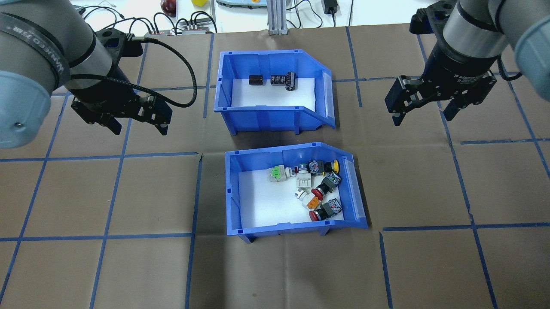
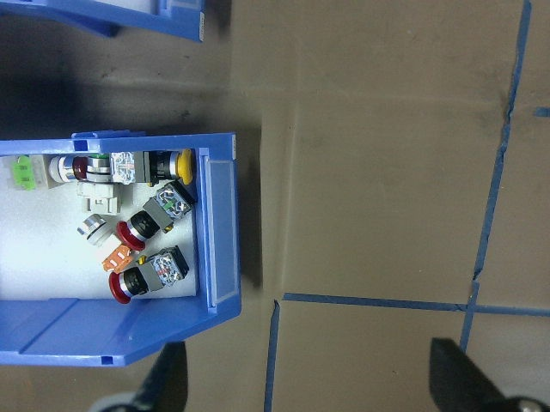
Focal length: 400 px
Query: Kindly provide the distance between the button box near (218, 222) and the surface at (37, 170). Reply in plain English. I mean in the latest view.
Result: The distance separating the button box near (218, 222) and the surface at (37, 170) is roughly 7.5 in.
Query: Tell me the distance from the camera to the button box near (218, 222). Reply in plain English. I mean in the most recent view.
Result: The camera's distance to the button box near (218, 222) comes out to 15.4 in.
